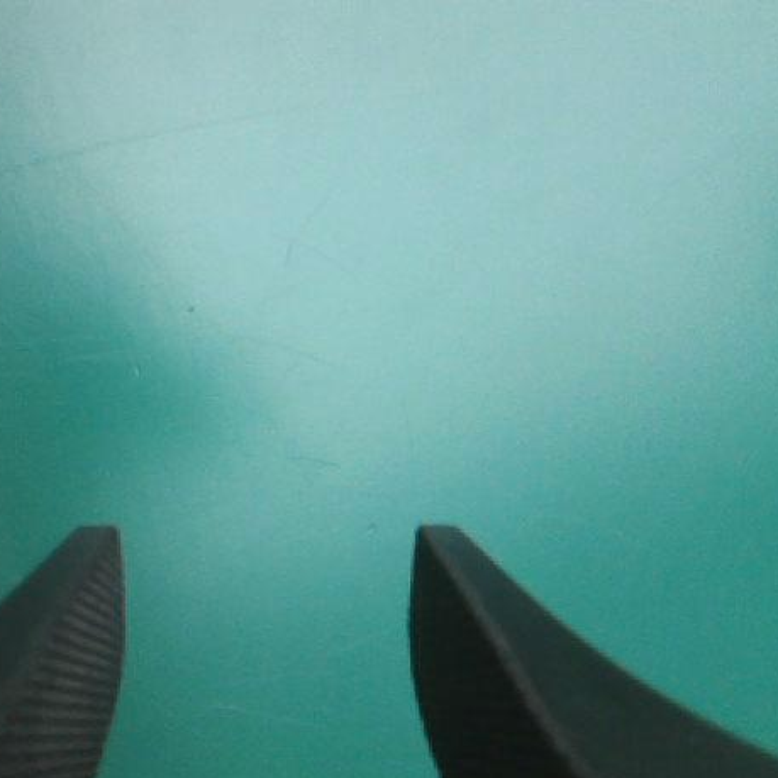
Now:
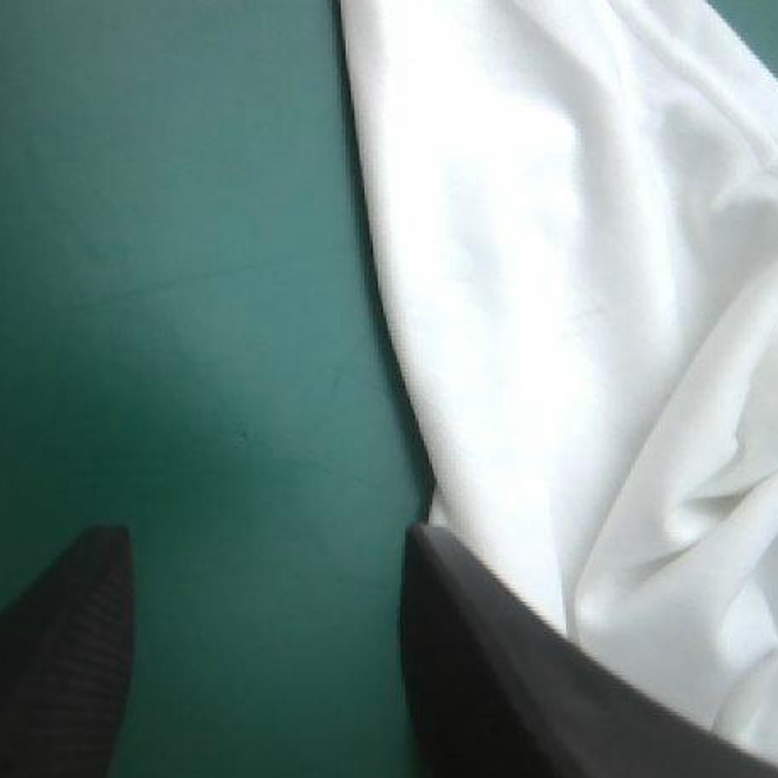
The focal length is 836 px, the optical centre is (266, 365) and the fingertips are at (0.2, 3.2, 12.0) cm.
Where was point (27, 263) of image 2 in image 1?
out of view
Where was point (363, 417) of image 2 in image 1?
[319, 294]
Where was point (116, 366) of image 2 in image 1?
[51, 235]
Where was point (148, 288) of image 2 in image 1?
[85, 148]
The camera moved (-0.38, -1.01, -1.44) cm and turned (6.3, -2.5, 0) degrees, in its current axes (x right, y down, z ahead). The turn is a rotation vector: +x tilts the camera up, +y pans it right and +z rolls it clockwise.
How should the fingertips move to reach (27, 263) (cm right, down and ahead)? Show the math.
Same point in image 1: out of view, so can't triangulate
Estimated depth ≈ 23.5 cm
Right of the camera = (x - centre x) × depth / focal length = (27 - 266) × 23.5 / 836 = -6.7 cm
Down from the camera = (y - centre y) × depth / focal length = (263 - 365) × 23.5 / 836 = -2.9 cm
From the fingertips = (right, down, depth) - fingertips = (-6.7, -2.9, 23.5) - (0.2, 3.2, 12.0) = (-6.9, -6.1, 11.5) cm
Would closing now pinch that exact spot? no
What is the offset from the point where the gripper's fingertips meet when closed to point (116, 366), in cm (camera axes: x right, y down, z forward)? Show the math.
Same point in image 1: (51, 235)
Lens distortion: small
With the camera's turn undone = (51, 235) rotated by (-6.3, 2.5, 0) degrees = (92, 329)
Shift in y = 329 - 366 = -37 px
Pixels from centre = 329 - 365 = -36 px
Depth = (focal length × move down - pixels from centre × move ahead) / shift = (836 × (-1.01) - (-36) × (-1.44)) / (-37) = (-844.36 - 51.84) / (-37) = -896.2 / (-37) = 24.2 cm
Right of the camera = (x - centre x) × depth / focal length = (116 - 266) × 24.2 / 836 = -4.3 cm
Down from the camera = (y - centre y) × depth / focal length = (366 - 365) × 24.2 / 836 = 0.0 cm
From the fingertips = (right, down, depth) - fingertips = (-4.3, 0.0, 24.2) - (0.2, 3.2, 12.0) = (-4.5, -3.2, 12.2) cm
Would closing now pinch that exact spot? no
